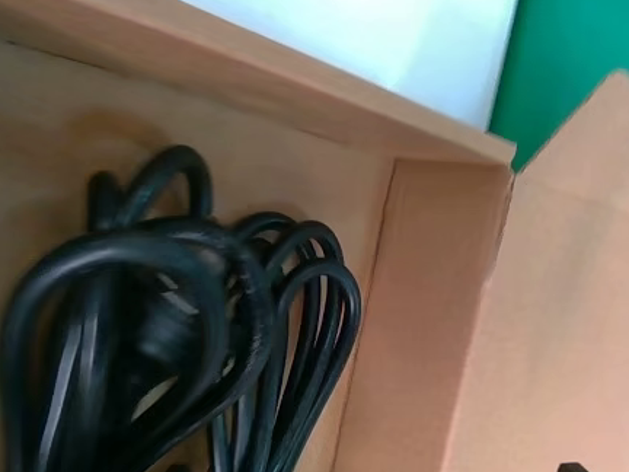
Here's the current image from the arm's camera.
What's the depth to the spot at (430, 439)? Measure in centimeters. 20
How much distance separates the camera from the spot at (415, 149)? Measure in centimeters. 20
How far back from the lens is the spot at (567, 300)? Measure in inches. 9
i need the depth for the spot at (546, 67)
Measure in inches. 12
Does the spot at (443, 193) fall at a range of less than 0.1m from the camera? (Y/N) N
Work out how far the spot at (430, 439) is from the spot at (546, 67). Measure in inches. 8
